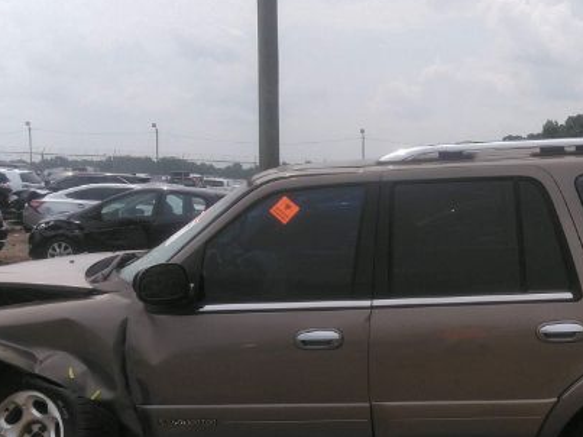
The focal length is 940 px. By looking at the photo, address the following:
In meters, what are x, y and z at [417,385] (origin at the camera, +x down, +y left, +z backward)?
(0.76, -0.57, -4.21)

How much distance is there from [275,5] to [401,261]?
568 centimetres

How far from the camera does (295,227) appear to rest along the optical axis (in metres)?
4.49

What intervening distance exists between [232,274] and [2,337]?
115 cm

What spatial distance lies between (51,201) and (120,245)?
5773 mm

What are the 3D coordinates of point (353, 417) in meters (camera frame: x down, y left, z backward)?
(0.91, -0.28, -4.27)

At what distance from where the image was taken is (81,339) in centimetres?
456

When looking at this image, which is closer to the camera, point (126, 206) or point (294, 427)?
point (294, 427)

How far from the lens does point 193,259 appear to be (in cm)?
452

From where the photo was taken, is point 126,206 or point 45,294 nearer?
point 45,294

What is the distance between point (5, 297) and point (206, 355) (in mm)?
1208

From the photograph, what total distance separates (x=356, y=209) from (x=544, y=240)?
89cm

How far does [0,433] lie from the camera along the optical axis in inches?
183

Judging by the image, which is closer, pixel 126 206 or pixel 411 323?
pixel 411 323

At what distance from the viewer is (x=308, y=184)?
453 cm

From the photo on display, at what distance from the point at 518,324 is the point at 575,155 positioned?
897 mm

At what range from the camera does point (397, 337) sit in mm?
4219

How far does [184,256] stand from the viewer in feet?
14.9

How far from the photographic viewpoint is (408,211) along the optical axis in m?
4.39

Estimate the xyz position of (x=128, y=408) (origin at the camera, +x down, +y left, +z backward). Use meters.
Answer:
(0.89, 0.76, -4.47)

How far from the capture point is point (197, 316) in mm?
4433
